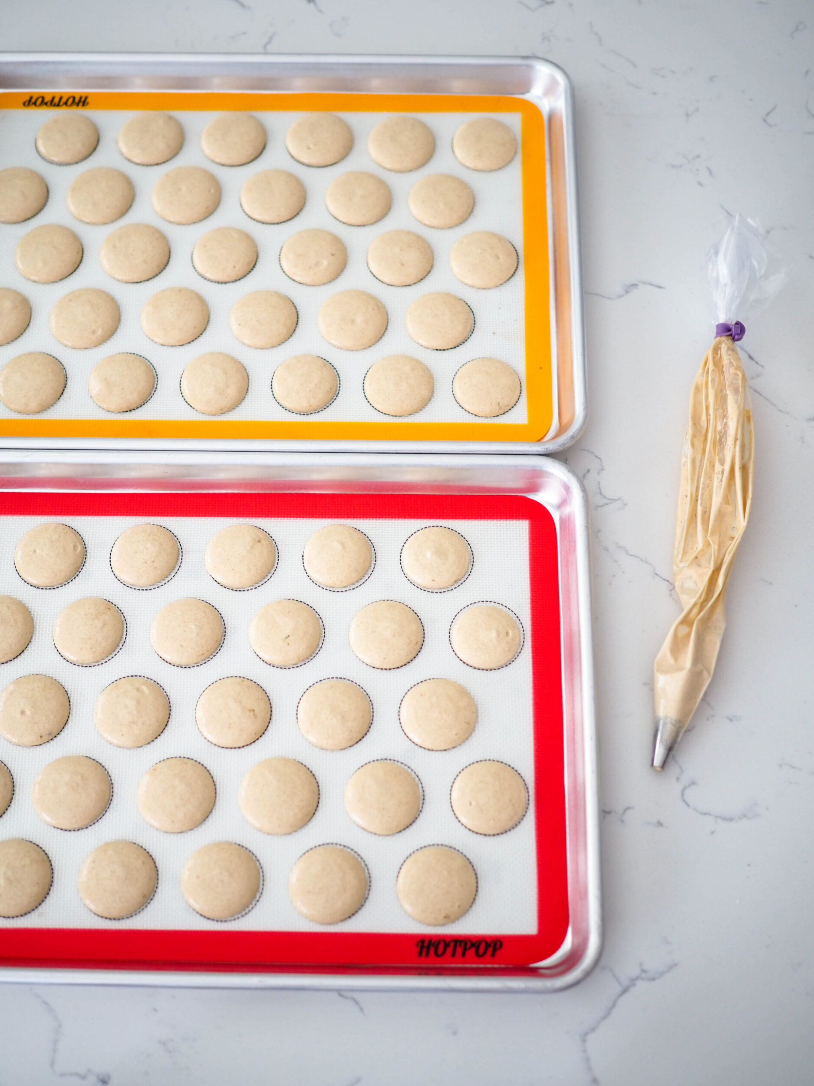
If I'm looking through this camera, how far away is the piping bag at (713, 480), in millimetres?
625 millimetres

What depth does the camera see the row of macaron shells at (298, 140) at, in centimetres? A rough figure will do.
70 centimetres

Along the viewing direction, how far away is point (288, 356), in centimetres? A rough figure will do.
66 centimetres

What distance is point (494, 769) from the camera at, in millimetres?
582 millimetres

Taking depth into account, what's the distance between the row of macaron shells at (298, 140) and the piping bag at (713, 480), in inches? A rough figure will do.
13 inches

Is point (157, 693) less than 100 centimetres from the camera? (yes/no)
yes

